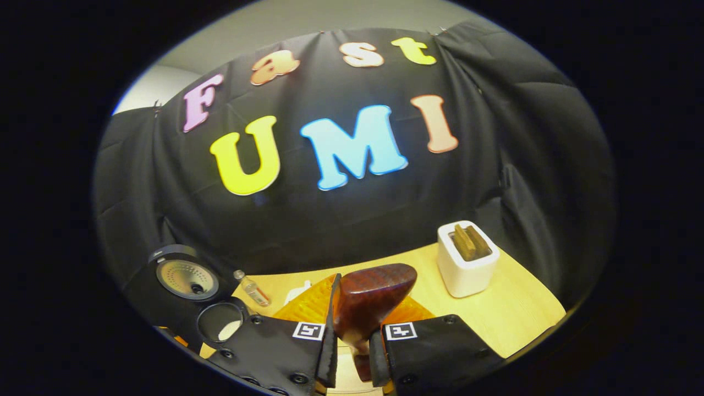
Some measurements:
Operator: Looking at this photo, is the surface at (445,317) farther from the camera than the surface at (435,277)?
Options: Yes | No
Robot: No
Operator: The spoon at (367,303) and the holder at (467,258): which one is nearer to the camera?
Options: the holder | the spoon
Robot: the spoon
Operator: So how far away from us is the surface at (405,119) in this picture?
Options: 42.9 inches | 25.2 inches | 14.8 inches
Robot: 25.2 inches
